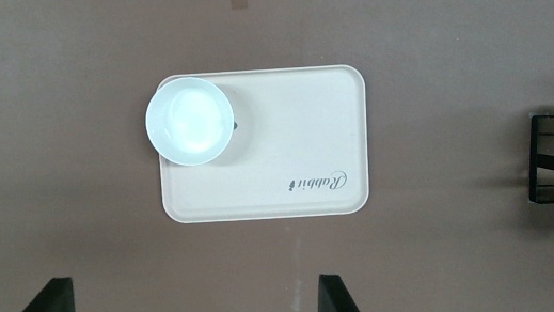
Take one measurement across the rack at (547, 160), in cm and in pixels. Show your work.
Physical span ≈ 13.0 cm
Edges: (545, 114), (545, 203)
Span in pixels = 203 - 114 = 89 px
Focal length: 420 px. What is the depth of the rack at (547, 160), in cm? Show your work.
Distance from the camera = focal length × physical span / span in pixels = 420 × 13.0 / 89 = 61.3 cm
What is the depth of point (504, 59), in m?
0.602
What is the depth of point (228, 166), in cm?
61.8
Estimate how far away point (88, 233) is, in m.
0.627
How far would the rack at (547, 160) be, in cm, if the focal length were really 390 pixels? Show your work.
Distance from the camera = focal length × physical span / span in pixels = 390 × 13.0 / 89 = 57.0 cm
